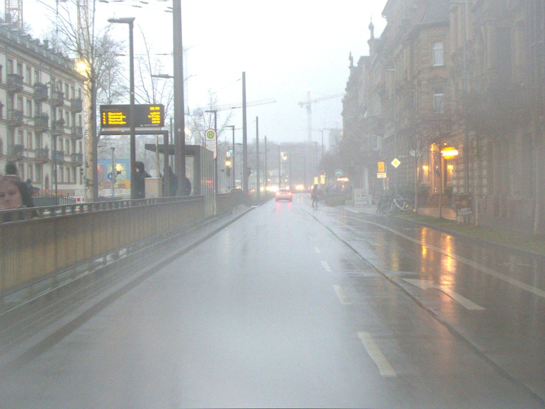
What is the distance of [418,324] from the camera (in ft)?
231

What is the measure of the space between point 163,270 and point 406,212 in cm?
5194

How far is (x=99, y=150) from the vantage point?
21623 millimetres

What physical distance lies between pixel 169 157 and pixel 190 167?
3213 millimetres

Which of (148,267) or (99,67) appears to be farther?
(99,67)

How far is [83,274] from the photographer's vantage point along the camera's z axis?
15.9 meters

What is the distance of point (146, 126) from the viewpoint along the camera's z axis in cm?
3025

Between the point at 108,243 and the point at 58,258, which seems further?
the point at 108,243

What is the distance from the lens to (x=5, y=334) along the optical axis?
10.8m

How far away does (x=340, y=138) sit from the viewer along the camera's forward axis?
2869 inches

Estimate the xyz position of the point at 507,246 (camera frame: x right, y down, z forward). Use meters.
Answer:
(6.33, 1.11, 31.50)

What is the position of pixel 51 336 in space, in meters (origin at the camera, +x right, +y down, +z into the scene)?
(-2.12, 1.25, 11.18)

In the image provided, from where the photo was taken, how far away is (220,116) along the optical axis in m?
53.6

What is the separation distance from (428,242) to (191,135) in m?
36.6

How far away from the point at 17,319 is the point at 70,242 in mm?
3941

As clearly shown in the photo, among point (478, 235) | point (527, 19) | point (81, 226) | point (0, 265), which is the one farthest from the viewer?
point (527, 19)

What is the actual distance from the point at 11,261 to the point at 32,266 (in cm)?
95

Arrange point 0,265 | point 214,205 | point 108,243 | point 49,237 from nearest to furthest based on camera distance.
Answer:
1. point 0,265
2. point 49,237
3. point 108,243
4. point 214,205

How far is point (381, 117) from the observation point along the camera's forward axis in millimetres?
70959

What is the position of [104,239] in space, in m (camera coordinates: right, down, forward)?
(-2.55, 0.53, 17.72)

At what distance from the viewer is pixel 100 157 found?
854 inches

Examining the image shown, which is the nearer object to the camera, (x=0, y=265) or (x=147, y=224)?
(x=0, y=265)

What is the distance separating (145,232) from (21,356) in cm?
1284
